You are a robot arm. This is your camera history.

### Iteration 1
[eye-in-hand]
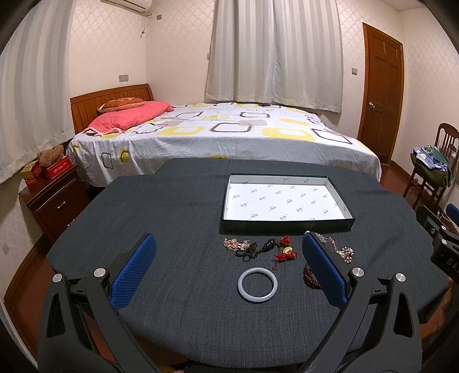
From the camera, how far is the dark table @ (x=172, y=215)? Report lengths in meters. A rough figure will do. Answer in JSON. {"answer_m": 0.43}

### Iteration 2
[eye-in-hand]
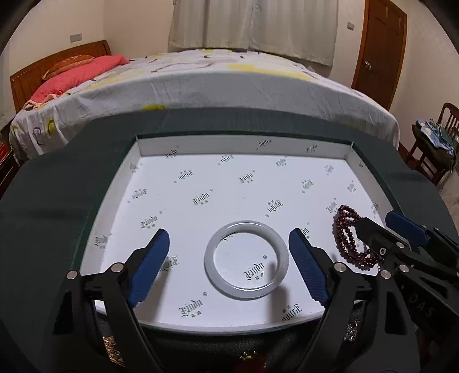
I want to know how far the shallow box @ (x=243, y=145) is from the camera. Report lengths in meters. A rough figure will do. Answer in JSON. {"answer_m": 0.23}

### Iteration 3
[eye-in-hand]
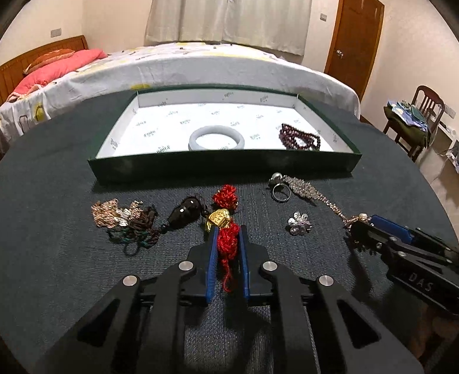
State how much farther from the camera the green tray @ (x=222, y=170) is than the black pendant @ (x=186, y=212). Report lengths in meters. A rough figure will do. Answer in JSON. {"answer_m": 0.04}
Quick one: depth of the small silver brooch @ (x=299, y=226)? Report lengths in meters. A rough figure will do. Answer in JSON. {"answer_m": 0.14}
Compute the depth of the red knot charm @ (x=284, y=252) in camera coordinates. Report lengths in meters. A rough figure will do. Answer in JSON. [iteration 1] {"answer_m": 0.32}
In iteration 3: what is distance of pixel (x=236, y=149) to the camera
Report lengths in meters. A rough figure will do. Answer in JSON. {"answer_m": 0.16}

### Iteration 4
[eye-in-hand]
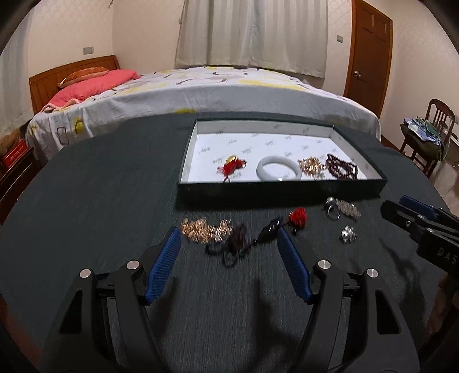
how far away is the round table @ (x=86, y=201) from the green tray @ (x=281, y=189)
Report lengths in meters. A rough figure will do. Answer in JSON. {"answer_m": 0.28}
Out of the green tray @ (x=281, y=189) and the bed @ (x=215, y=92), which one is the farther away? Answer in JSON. {"answer": "bed"}
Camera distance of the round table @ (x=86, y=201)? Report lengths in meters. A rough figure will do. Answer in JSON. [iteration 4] {"answer_m": 0.20}
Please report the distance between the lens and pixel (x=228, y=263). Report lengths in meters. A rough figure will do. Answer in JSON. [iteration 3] {"answer_m": 0.11}
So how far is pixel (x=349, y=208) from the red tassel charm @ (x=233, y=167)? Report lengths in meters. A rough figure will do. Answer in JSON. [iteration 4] {"answer_m": 0.18}
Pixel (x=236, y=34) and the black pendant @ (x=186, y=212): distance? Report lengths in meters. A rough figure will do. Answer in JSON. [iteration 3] {"answer_m": 1.92}
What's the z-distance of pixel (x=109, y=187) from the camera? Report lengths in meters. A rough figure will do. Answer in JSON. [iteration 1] {"answer_m": 0.54}
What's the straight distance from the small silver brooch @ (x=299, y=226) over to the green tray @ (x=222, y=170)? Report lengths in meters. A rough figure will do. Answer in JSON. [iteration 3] {"answer_m": 0.09}
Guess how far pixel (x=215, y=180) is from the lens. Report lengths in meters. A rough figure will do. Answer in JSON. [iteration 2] {"answer_m": 0.20}
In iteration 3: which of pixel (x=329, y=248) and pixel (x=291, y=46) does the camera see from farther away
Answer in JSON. {"answer": "pixel (x=291, y=46)"}
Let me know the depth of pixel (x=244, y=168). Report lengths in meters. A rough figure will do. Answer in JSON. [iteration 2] {"answer_m": 0.22}
